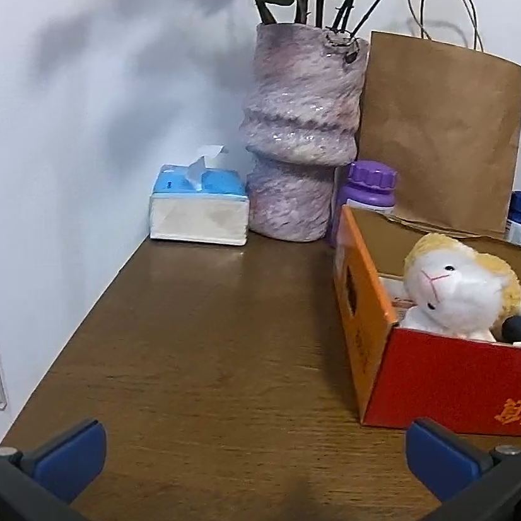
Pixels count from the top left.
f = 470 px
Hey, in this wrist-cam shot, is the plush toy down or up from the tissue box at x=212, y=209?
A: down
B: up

A

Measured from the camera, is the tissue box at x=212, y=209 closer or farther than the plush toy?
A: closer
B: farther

B

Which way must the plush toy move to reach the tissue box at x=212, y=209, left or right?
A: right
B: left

B

